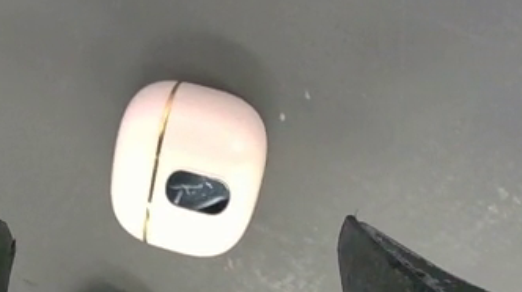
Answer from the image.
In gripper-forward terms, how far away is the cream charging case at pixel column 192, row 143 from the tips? about 3.3 cm
